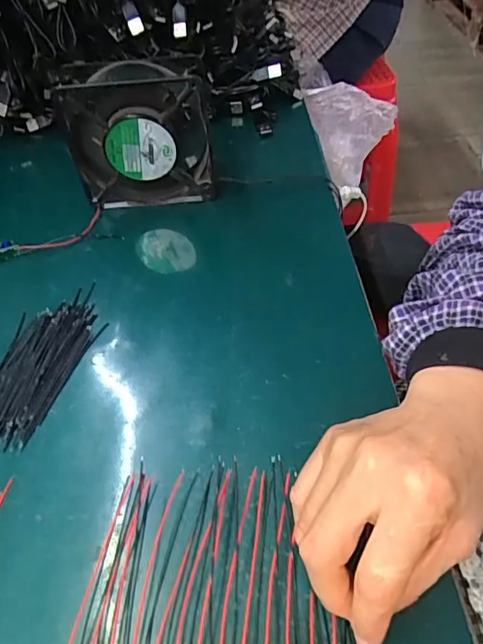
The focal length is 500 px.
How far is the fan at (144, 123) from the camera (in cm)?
44.5
